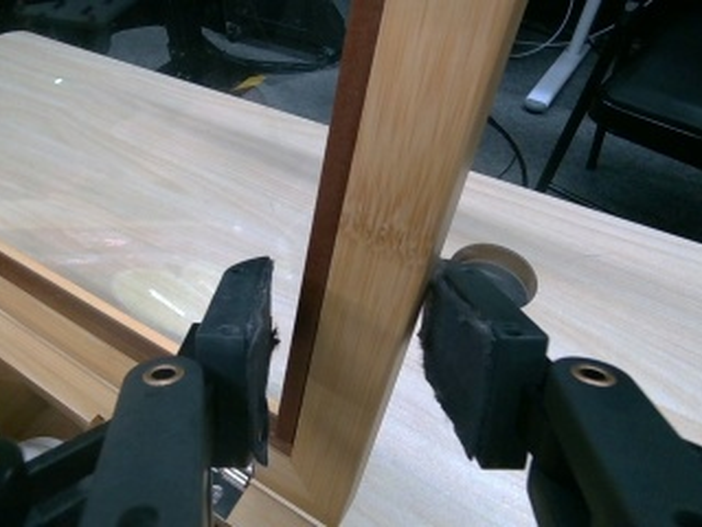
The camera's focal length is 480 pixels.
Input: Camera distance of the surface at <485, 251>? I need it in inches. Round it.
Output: Approx. 12 inches.
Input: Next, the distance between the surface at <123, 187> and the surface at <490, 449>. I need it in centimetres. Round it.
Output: Approx. 32 centimetres.
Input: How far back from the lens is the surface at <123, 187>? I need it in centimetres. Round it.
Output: Approx. 32 centimetres.
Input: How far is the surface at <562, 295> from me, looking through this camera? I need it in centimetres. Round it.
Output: Approx. 28 centimetres.
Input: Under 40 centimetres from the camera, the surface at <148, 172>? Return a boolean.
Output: True
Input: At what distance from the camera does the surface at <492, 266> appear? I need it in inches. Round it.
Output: Approx. 11 inches.
